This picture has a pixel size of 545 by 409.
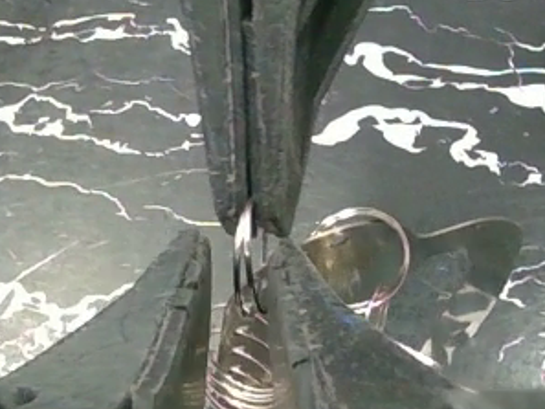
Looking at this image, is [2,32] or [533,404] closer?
[533,404]

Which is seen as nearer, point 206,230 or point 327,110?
point 206,230

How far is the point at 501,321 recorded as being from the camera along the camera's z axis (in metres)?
0.307

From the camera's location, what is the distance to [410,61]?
0.382m

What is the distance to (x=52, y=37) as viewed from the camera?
0.416 meters

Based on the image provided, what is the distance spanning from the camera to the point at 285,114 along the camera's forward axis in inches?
5.29

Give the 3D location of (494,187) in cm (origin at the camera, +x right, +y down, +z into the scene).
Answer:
(9.4, -0.7, 33.9)

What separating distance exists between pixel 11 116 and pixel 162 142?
0.081 metres

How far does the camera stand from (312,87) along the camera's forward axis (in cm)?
15.2

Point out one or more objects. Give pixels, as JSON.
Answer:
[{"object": "keyring", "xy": [246, 391]}]

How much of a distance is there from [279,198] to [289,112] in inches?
0.62

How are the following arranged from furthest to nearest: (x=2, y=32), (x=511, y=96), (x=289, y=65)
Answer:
(x=2, y=32), (x=511, y=96), (x=289, y=65)

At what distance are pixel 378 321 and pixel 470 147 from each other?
93 mm

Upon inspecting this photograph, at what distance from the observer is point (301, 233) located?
1.105ft

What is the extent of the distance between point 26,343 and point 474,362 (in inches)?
6.90

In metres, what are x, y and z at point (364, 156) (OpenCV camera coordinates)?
(0.041, -0.022, 0.355)

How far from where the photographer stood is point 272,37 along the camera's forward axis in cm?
12.9

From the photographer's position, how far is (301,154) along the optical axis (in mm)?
144
